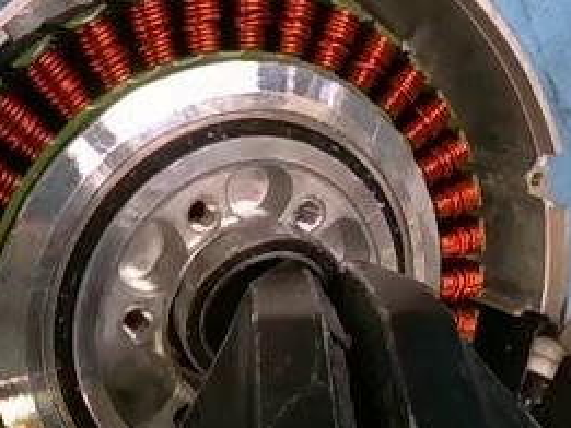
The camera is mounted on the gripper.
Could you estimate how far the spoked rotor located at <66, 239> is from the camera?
About 99 millimeters from the camera.
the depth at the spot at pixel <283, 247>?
Roughly 105 millimeters.
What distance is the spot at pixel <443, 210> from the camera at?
121 millimeters, roughly.
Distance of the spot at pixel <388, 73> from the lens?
About 113 millimeters from the camera.
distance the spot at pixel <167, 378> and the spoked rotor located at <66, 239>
The distance is about 22 millimeters.
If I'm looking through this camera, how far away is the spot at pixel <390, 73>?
Roughly 113 millimeters.
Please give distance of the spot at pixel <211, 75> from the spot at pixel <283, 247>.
Roughly 23 millimeters.
